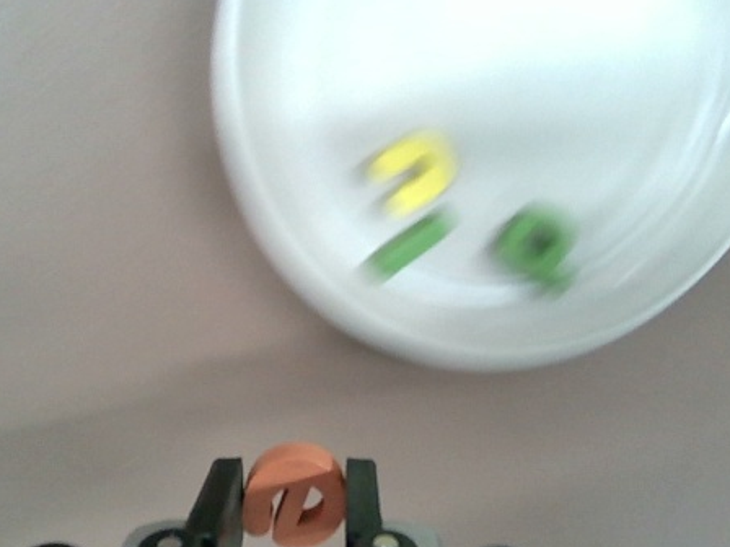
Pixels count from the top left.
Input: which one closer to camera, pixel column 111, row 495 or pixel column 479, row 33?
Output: pixel column 479, row 33
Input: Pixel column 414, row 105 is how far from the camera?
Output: around 219 millimeters
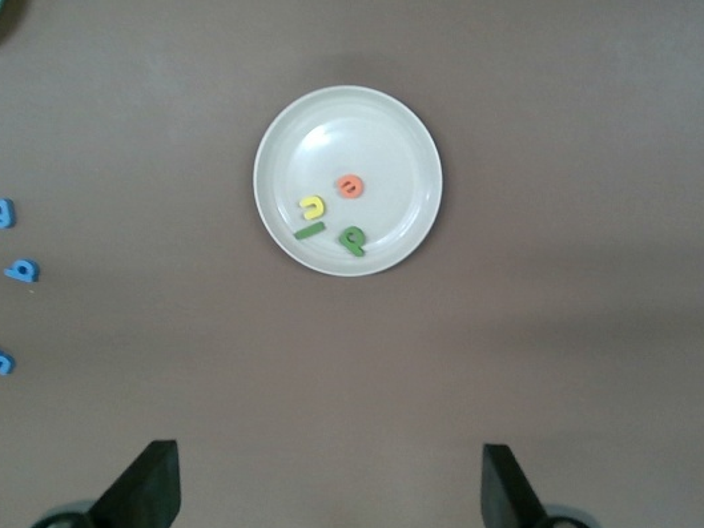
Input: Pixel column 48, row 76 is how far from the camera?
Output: around 571 millimeters
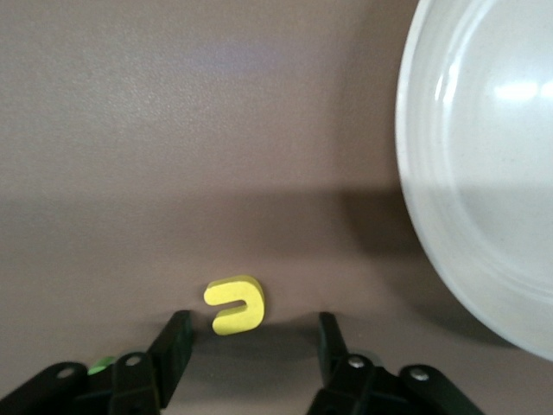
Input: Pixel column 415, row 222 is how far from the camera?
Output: around 118 millimeters
